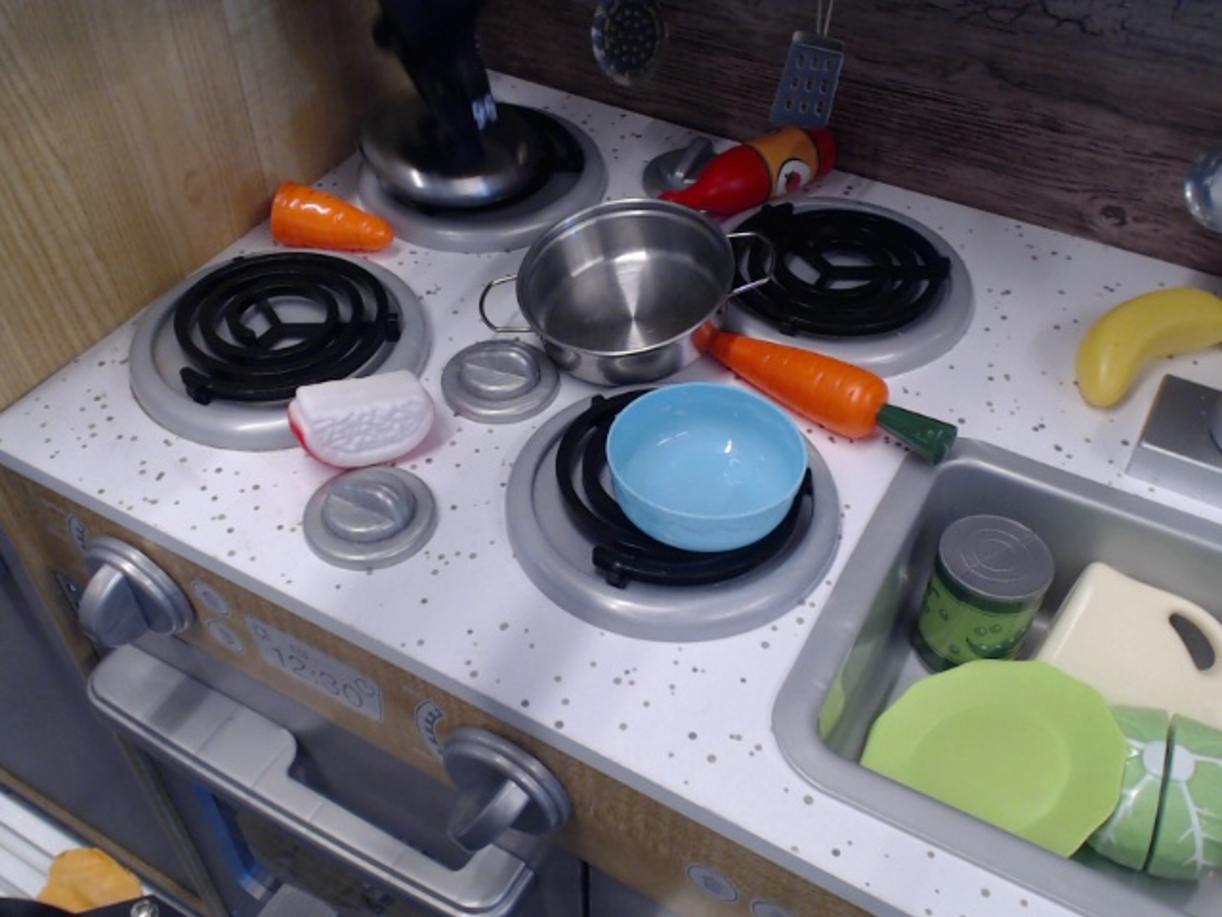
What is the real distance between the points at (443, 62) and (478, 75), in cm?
2.3
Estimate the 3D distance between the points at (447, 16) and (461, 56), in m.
0.025
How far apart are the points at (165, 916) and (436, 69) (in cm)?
37.3
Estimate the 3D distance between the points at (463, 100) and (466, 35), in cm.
5.3
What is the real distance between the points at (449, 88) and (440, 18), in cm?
3.2
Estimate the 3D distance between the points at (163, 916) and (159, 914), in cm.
0.1
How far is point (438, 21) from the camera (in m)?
0.506
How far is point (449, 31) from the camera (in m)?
0.502
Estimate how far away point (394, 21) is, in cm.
51.1
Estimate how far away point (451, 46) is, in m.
0.499
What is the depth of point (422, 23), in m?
0.507
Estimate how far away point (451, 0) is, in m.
0.508
